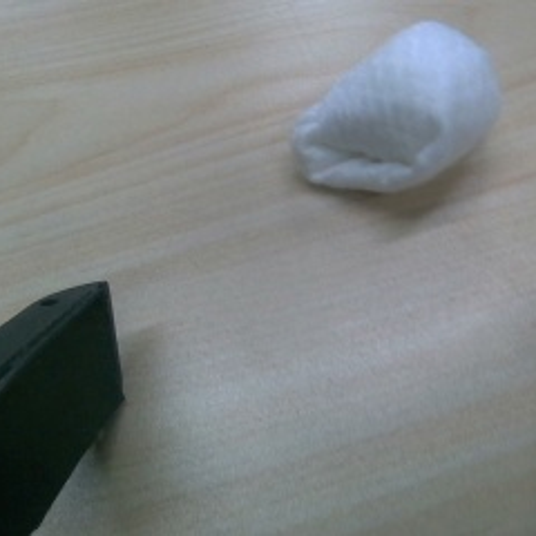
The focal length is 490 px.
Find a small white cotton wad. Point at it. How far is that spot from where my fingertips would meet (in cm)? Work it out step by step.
Where the fingertips would meet: pixel (345, 300), depth: about 11.4 cm
Small white cotton wad: pixel (403, 117), depth: about 9.8 cm
Forward = object depth - fingertip depth = 9.8 - 11.4 = -1.6 cm
Right of the fingertips: about 1.0 cm
Down from the fingertips: about -3.8 cm
Straight-line distance = sqrt(forward^2 + right^2 + down^2) = sqrt((-1.6)^2 + 1.0^2 + (-3.8)^2) = 4.2 cm
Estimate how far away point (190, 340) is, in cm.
10.1
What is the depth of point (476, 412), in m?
0.095
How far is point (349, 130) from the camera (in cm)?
10.6
